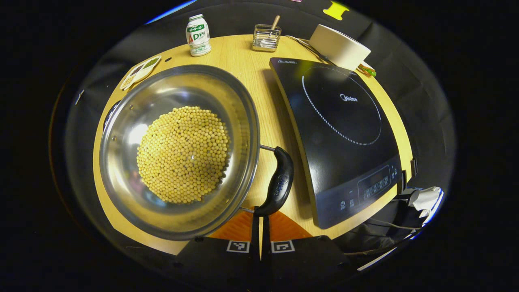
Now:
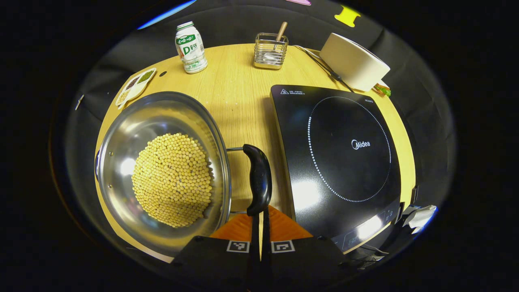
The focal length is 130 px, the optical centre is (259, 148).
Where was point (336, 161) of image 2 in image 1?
[330, 107]
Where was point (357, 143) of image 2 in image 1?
[346, 97]
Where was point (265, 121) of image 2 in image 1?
[267, 87]
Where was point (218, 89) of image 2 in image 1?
[223, 66]
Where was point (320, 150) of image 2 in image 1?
[315, 98]
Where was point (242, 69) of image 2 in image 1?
[242, 52]
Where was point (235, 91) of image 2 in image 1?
[238, 67]
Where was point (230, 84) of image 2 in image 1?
[233, 62]
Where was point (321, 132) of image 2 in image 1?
[314, 87]
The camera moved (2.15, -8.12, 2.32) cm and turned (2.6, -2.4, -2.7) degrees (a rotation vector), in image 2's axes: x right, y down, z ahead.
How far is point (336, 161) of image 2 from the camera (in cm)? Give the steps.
Same point in image 1: (330, 107)
Lens distortion: too large to triangulate
Estimated depth ~ 15.4 cm
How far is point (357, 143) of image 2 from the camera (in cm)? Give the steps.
Same point in image 1: (346, 97)
Lens distortion: too large to triangulate
Estimated depth ~ 16.3 cm
